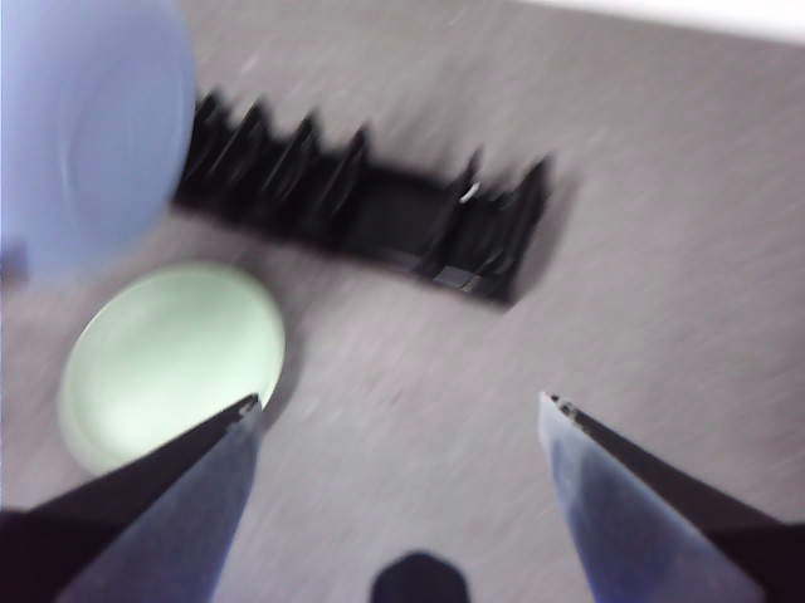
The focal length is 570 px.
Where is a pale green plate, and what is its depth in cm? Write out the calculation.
Location: (189, 342)
Endpoints: (58, 402), (276, 310)
Apparent size = sqrt((276 - 58)**2 + (402 - 310)**2) = 237 px
Actual size ~ 21.5 cm
Depth = focal length * actual size / apparent size = 570 * 21.5 / 237 = 51.7 cm
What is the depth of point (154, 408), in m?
0.506
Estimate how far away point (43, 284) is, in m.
0.590
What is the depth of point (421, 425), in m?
0.472
